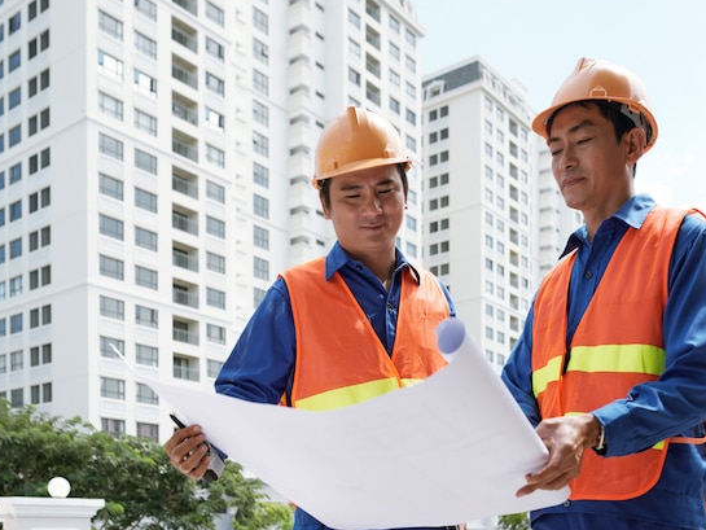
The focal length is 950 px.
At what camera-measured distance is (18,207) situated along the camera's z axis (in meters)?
28.8

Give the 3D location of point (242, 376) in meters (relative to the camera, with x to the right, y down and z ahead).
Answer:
(-0.24, 0.24, 2.09)

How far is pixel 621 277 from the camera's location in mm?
1816

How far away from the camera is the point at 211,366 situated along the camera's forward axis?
29.8 m

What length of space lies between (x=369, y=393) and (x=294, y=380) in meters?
0.18

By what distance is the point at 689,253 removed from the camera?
1711 mm

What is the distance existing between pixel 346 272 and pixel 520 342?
43cm

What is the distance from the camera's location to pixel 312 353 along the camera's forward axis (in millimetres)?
2108

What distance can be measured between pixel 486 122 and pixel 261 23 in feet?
51.4

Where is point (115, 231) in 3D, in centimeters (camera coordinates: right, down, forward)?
(-670, -95, 2701)

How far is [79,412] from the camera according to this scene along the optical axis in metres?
25.7

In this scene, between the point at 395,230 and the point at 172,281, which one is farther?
the point at 172,281

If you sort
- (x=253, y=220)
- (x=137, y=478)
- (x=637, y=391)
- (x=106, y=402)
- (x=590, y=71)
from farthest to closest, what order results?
1. (x=253, y=220)
2. (x=106, y=402)
3. (x=137, y=478)
4. (x=590, y=71)
5. (x=637, y=391)

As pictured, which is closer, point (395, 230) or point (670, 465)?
point (670, 465)

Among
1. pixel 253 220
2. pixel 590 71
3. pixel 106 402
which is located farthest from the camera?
pixel 253 220

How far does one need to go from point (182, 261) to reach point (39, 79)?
683 cm

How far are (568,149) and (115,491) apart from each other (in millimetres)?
18566

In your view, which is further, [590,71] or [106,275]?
[106,275]

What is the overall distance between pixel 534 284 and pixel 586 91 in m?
50.5

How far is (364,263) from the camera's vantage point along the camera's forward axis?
7.46 feet

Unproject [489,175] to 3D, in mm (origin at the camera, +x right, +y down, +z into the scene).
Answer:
(6782, -4457, 47328)

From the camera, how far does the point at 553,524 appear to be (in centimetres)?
185

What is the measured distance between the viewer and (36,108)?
93.5 feet
